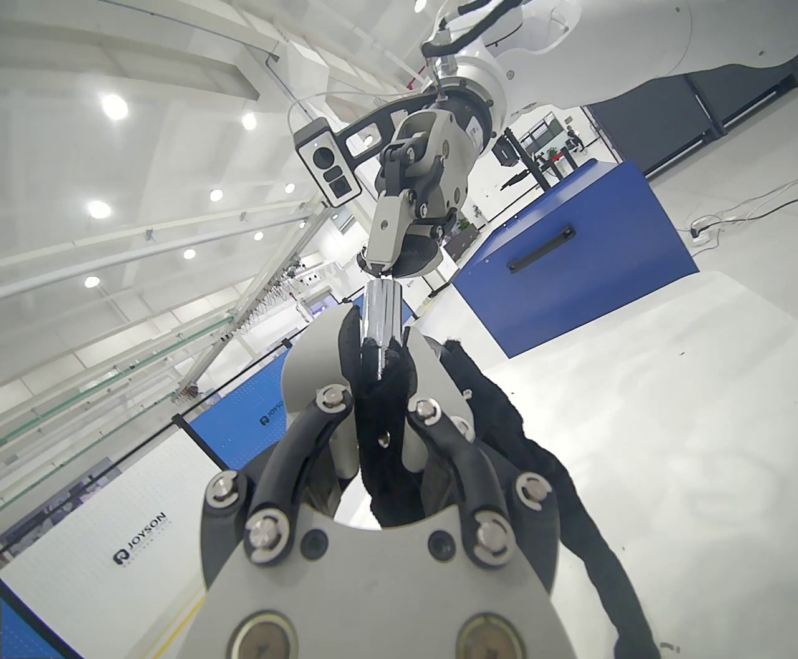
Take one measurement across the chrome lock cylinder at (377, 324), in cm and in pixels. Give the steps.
Actual size ≈ 1.6 cm
Opposite edges: (364, 324), (402, 324)
Size in the image = 402 - 364 = 38 px
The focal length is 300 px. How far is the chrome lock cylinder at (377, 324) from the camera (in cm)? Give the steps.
Distance = focal length · actual size / size in the image = 300 · 1.6 / 38 = 12.6 cm
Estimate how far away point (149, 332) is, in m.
5.39
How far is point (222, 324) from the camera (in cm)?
614.0
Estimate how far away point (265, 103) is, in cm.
396.1
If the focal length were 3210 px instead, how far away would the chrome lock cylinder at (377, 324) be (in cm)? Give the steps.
Distance = focal length · actual size / size in the image = 3210 · 1.6 / 38 = 135.2 cm
